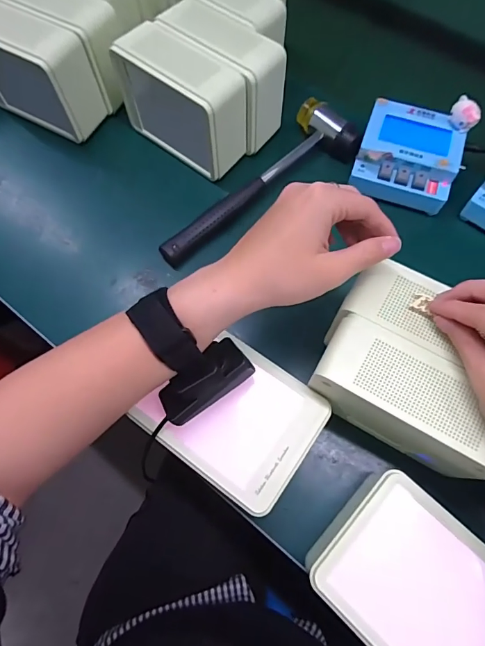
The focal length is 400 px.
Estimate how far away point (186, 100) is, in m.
0.40
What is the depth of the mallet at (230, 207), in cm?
43.8
